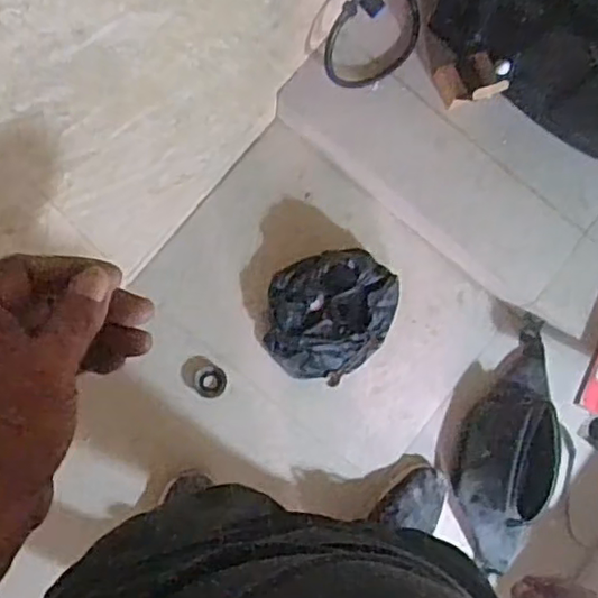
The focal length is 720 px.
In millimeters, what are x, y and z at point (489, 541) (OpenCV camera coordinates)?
(340, 432, 1284)

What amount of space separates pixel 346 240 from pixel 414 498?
48.5 centimetres

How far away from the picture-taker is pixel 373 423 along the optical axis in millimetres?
1346

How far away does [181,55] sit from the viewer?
33.22 inches

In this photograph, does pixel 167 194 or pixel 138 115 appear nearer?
pixel 138 115

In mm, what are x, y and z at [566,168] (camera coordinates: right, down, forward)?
(502, -245, 1353)

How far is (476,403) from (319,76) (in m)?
0.664

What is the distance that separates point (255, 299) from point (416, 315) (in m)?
0.308

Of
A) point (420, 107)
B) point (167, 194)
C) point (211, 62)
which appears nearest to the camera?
point (211, 62)

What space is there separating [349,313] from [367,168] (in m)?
0.275

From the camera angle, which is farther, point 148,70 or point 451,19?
point 451,19

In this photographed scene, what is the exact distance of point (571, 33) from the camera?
1.245 meters

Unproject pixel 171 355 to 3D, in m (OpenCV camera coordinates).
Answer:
(-0.234, 0.103, 1.334)

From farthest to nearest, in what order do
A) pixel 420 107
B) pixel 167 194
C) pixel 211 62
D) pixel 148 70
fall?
pixel 420 107, pixel 167 194, pixel 211 62, pixel 148 70

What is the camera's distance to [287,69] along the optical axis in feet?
4.172

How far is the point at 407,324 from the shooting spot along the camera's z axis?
1.374 meters

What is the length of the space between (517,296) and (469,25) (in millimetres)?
484

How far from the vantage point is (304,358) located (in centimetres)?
133.9

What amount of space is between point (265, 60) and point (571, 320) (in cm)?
69.9

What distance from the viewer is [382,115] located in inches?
51.71

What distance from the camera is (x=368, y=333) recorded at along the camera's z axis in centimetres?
134.4

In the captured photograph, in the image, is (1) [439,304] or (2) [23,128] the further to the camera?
(1) [439,304]

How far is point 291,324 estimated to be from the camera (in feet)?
4.365
